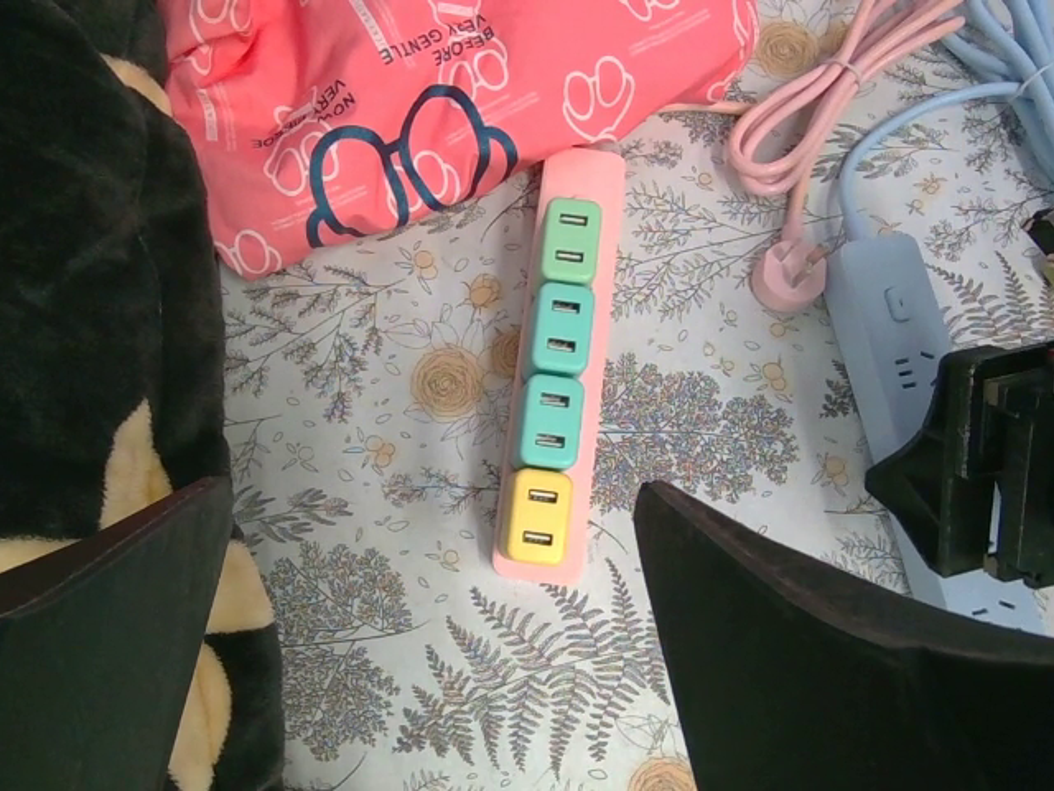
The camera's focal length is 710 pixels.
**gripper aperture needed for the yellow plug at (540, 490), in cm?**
Somewhere near 2.7 cm.

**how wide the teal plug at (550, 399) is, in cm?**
I'd say 2.6 cm.

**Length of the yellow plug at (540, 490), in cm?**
I'd guess 3.9 cm.

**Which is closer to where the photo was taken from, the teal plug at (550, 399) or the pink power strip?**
Going with the teal plug.

